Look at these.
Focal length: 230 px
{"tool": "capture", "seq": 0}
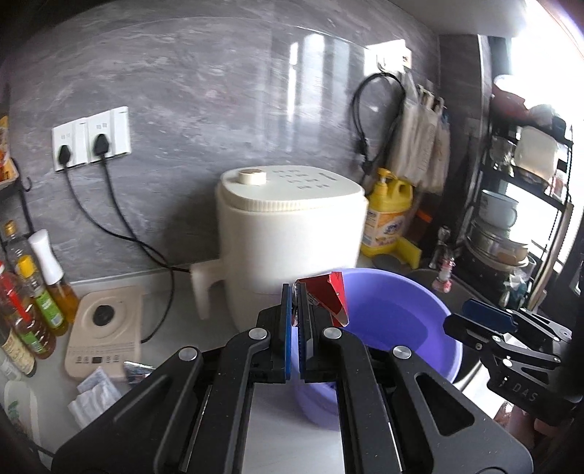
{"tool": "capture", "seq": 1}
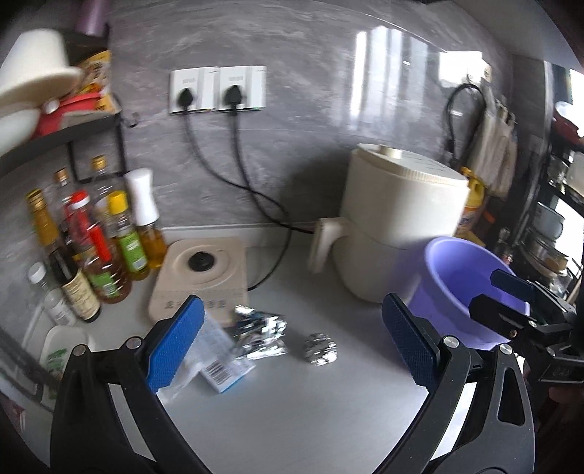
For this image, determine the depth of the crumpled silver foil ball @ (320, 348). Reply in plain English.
The crumpled silver foil ball @ (320, 348) lies at roughly 270 mm from the camera.
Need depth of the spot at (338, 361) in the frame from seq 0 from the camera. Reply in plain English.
The picture puts the spot at (338, 361) in the frame from seq 0 at a depth of 66 mm.
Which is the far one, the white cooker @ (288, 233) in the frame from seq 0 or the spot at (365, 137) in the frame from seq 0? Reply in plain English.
When the white cooker @ (288, 233) in the frame from seq 0 and the spot at (365, 137) in the frame from seq 0 are compared by camera distance, the farther is the spot at (365, 137) in the frame from seq 0.
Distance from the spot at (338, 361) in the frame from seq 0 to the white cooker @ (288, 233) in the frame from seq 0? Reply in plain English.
Taking depth into account, the white cooker @ (288, 233) in the frame from seq 0 and the spot at (338, 361) in the frame from seq 0 are 181 mm apart.
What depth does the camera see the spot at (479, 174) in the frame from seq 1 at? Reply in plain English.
The spot at (479, 174) in the frame from seq 1 is at a depth of 462 mm.
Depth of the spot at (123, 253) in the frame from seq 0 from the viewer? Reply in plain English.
The depth of the spot at (123, 253) in the frame from seq 0 is 372 mm.
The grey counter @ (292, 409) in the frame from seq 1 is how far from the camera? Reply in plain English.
Looking through the camera, the grey counter @ (292, 409) in the frame from seq 1 is about 224 mm away.
